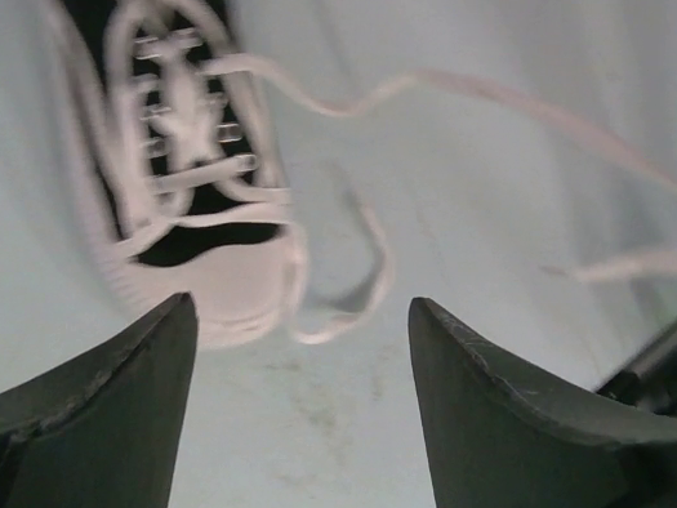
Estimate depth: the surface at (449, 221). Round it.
14 inches

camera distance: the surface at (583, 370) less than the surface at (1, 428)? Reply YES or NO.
NO

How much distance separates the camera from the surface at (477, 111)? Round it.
15 inches

